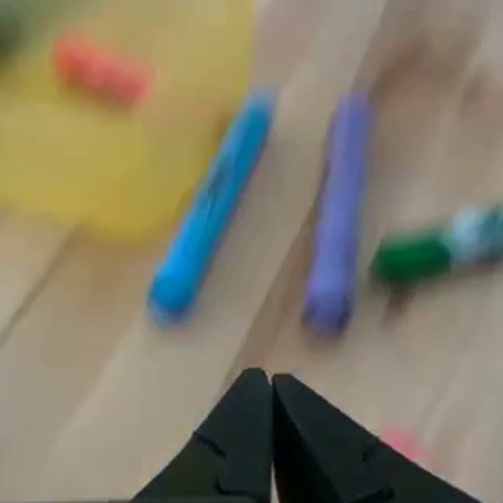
Input: camera to the blue marker at column 213, row 208 distance pls
In m, please.
Output: It's roughly 0.219 m from the lens.
Input: What gripper opening do I need for the blue marker at column 213, row 208, in m?
Output: Just about 0.017 m.
